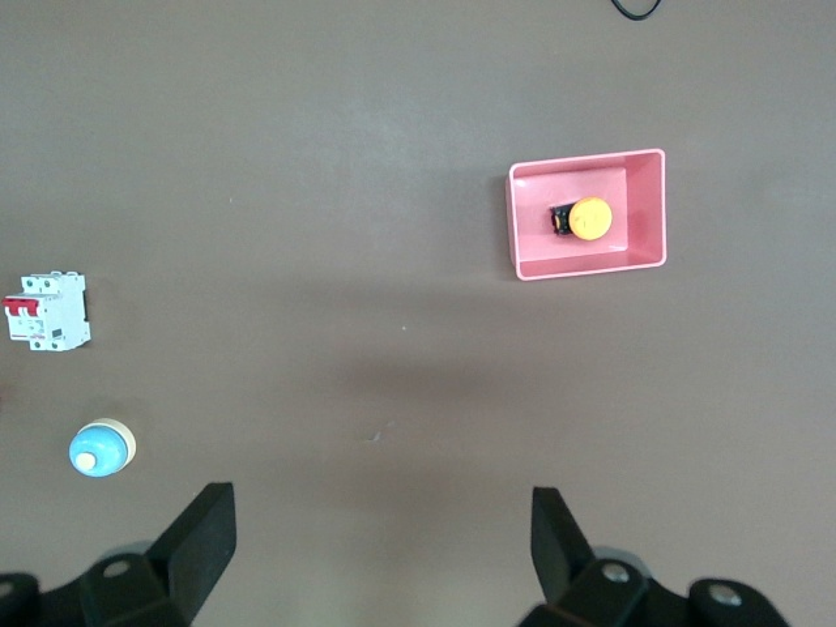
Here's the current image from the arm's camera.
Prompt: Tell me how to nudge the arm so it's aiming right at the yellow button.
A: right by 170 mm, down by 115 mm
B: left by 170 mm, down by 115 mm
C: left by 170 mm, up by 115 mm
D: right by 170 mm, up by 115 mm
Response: D

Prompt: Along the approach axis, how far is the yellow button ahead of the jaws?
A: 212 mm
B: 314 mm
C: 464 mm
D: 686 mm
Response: B

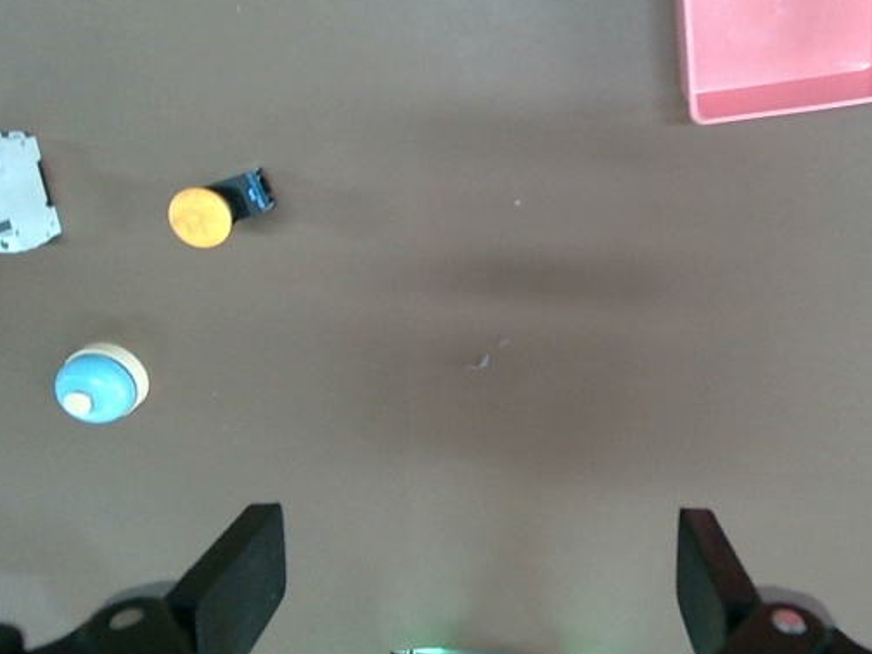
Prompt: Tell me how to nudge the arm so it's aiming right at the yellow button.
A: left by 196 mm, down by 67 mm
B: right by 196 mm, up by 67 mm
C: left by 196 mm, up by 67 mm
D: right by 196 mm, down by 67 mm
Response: C

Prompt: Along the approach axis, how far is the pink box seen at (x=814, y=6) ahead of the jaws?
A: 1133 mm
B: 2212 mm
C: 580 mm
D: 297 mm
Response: D

